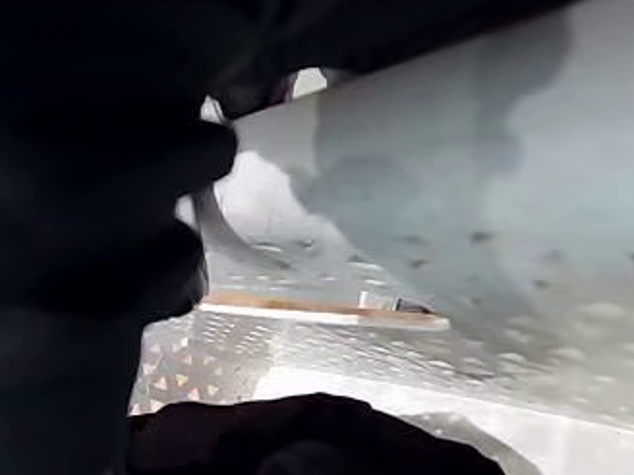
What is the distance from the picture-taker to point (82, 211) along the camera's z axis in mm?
56

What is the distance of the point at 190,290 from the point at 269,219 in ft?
0.130

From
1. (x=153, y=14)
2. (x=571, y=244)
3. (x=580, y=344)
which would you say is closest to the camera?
(x=153, y=14)

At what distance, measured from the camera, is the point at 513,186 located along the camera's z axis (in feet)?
0.250

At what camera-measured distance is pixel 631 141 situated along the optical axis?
66 mm

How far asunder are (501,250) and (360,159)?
23mm

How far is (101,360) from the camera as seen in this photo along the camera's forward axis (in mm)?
61

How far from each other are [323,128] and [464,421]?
0.677 feet

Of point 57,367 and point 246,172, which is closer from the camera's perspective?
point 57,367

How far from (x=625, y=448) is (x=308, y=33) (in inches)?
8.11

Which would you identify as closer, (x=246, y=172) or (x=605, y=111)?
(x=605, y=111)

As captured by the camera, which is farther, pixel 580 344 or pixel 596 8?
pixel 580 344

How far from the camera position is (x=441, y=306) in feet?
0.404

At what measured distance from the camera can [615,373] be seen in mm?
142

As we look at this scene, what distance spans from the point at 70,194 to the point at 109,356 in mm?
18

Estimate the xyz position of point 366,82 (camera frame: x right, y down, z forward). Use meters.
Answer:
(0.006, -0.021, 0.091)

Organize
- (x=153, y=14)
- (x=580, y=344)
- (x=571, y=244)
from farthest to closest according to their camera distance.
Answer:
(x=580, y=344), (x=571, y=244), (x=153, y=14)

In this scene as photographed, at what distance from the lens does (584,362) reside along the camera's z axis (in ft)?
0.455

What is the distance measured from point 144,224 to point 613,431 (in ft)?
0.726

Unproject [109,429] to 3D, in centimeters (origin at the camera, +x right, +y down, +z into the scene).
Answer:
(-2.4, 2.2, 6.7)

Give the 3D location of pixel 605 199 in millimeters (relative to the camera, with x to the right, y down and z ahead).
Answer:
(30, -3, 70)

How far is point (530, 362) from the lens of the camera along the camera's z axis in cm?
15.4

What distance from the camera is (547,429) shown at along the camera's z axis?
0.245m
